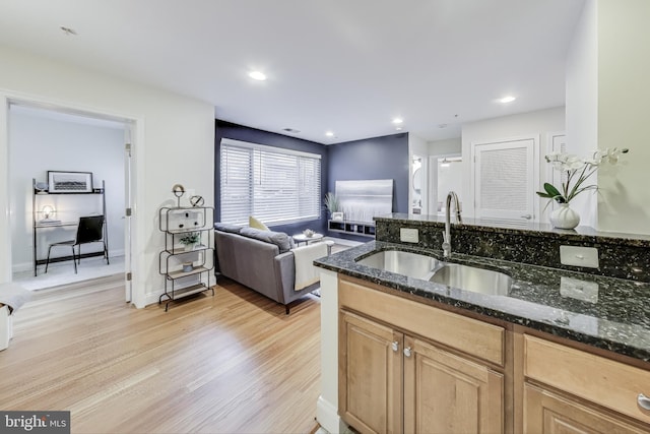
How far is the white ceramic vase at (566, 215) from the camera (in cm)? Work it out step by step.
Edge pixels: (550, 216), (579, 216)
Real size ≈ 15.7 cm
Size in the image = 579 − 550 = 29 px
Focal length ≈ 260 px
Distance = focal length × real size / size in the image = 260 × 15.7 / 29 = 140.8 cm
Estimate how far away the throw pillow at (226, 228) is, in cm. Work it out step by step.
Edge pixels: (214, 225), (240, 230)
Real size ≈ 38.4 cm
Size in the image = √((240 − 214)² + (230 − 225)²) = 26 px
Distance = focal length × real size / size in the image = 260 × 38.4 / 26 = 384.0 cm
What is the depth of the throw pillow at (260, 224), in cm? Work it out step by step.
Edge pixels: (248, 224), (270, 229)
Real size ≈ 36.2 cm
Size in the image = √((270 − 248)² + (229 − 224)²) = 23 px
Distance = focal length × real size / size in the image = 260 × 36.2 / 23 = 409.2 cm
